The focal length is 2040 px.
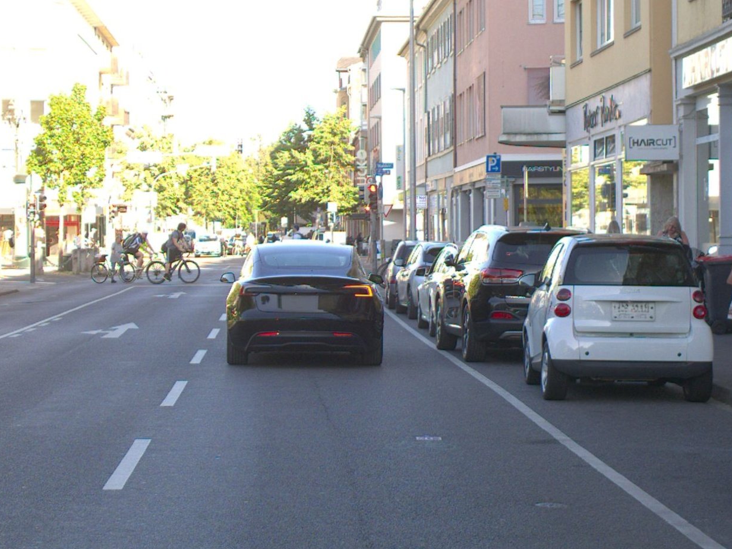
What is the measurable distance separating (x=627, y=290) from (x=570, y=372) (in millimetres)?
917

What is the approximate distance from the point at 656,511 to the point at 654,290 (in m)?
7.47

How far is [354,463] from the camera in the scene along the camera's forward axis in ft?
44.9

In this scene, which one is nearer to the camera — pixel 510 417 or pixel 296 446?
pixel 296 446

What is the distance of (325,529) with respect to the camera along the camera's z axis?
1070 centimetres

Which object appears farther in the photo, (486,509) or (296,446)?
(296,446)

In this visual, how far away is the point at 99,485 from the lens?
12.4 meters

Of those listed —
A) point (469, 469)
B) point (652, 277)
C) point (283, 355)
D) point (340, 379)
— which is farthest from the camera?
point (283, 355)

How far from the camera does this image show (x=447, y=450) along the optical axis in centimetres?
1460

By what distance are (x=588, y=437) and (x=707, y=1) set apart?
19.3 metres

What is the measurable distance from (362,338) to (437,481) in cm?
1004

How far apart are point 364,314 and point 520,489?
10531mm

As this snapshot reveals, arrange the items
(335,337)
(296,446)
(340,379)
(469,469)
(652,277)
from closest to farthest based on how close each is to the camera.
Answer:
(469,469) < (296,446) < (652,277) < (340,379) < (335,337)

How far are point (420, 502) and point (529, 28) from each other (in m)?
56.1

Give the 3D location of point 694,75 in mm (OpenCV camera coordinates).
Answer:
(5597, -3381, 34854)

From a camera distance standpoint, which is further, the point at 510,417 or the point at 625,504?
the point at 510,417

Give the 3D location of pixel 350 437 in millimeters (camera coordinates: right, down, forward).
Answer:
(-122, 1227, 15450)

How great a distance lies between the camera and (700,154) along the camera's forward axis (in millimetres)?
34494

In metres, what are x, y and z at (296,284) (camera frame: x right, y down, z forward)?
(-0.79, 0.12, 23.01)

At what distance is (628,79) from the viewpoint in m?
42.0

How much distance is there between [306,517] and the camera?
11070 mm

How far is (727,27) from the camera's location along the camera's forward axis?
32282 mm

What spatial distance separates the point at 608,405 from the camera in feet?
61.1
